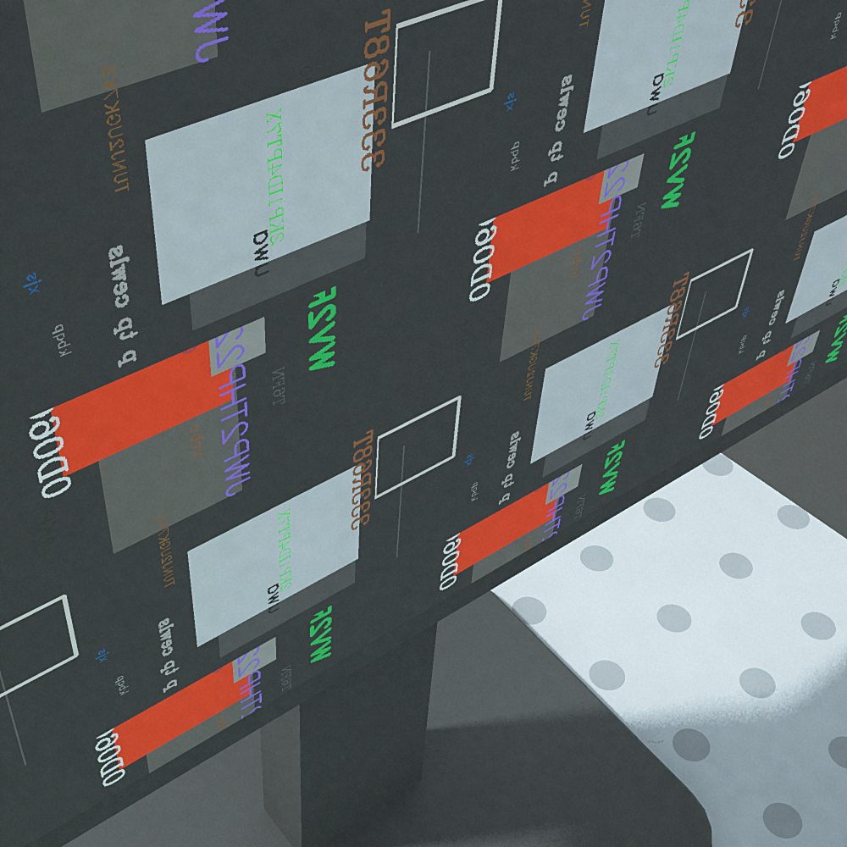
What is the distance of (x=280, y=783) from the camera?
47.5cm

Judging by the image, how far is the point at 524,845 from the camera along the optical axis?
1.646 feet

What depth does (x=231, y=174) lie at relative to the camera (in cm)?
26.1

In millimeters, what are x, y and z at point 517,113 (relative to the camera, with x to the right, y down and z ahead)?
(21, -69, 304)

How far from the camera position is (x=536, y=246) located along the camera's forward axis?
0.339m

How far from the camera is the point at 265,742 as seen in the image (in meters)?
0.470

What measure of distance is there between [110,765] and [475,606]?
0.246 metres

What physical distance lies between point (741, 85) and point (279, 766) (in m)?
0.271

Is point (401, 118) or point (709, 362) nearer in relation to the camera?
point (401, 118)

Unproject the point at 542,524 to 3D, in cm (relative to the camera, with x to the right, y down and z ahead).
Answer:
(3.8, 3.2, 43.2)

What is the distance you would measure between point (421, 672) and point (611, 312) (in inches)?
6.00

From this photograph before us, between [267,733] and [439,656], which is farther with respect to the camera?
[439,656]

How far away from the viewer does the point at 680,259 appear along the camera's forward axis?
388mm

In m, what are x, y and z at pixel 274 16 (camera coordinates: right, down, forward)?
(-0.027, -0.073, 0.245)

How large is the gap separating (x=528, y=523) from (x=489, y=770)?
0.465ft

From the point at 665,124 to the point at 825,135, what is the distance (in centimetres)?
7.9

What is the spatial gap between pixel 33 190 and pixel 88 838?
0.327 m

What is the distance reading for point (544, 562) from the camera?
0.612m

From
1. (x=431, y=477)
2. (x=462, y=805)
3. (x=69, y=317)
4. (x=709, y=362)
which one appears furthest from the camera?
(x=462, y=805)

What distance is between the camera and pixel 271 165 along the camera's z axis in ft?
0.872

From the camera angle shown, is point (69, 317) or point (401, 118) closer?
point (69, 317)

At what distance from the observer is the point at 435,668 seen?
1.823 feet

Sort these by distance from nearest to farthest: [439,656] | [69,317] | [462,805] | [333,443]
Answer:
[69,317]
[333,443]
[462,805]
[439,656]
